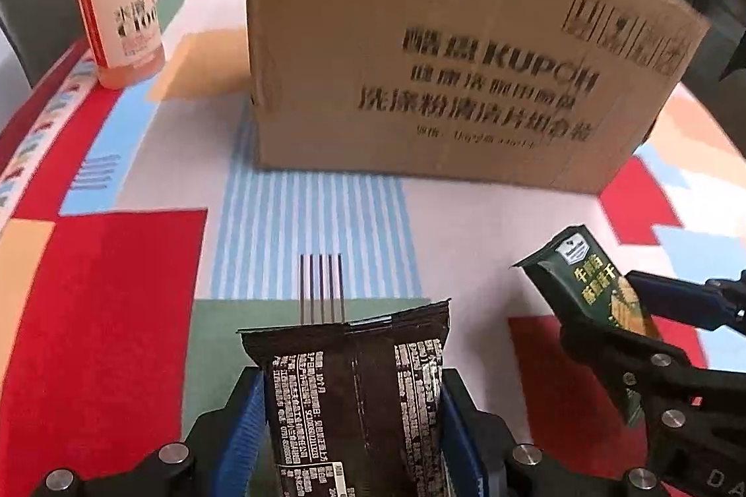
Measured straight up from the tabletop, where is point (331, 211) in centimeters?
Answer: Approx. 0.0 centimetres.
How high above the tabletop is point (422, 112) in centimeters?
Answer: Approx. 4.9 centimetres.
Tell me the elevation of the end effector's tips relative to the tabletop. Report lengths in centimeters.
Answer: Approx. 3.4 centimetres.
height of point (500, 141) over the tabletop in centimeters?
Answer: Approx. 3.7 centimetres.
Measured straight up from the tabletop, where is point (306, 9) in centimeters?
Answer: Approx. 10.1 centimetres.
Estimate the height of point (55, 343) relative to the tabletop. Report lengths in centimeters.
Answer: Approx. 0.0 centimetres.
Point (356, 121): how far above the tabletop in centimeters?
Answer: Approx. 4.1 centimetres.
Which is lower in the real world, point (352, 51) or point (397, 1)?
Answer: Point (352, 51).
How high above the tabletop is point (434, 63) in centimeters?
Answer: Approx. 7.9 centimetres.
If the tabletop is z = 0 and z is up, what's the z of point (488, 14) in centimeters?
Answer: Approx. 10.9 centimetres.
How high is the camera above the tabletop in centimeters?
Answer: Approx. 16.3 centimetres.
